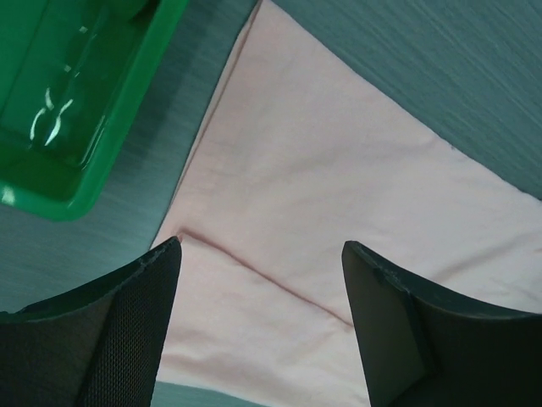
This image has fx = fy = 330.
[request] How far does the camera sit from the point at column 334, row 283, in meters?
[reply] Its depth is about 0.337 meters.
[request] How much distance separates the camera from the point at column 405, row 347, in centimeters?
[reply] I'd say 8.4 centimeters.
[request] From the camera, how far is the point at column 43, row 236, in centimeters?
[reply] Depth: 24.1 centimeters.
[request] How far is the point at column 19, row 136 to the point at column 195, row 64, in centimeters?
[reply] I get 12.8 centimeters.
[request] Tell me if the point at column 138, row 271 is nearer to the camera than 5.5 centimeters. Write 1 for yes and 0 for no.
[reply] 0
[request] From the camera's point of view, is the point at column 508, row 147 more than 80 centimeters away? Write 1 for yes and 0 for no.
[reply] 0
